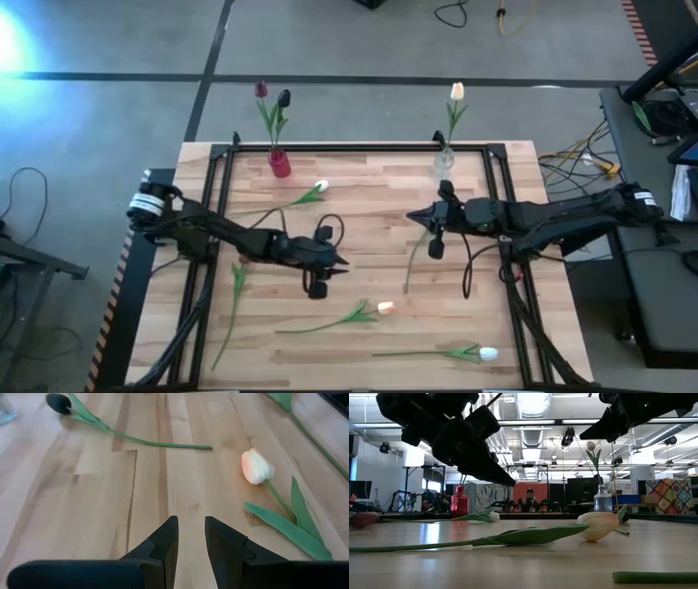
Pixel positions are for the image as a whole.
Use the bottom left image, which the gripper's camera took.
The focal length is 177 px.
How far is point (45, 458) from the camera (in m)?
0.269
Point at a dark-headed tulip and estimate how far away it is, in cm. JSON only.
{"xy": [57, 403], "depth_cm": 32.3}
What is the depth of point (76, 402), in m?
0.318
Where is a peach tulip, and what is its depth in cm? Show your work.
Location: (256, 466)
Edge pixels: (247, 451), (264, 480)
Apparent size = sqrt((264 - 247)**2 + (480 - 451)**2) = 34 px
Actual size ~ 4.3 cm
Depth = focal length * actual size / apparent size = 177 * 4.3 / 34 = 22.4 cm
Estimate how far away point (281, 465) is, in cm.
24.5
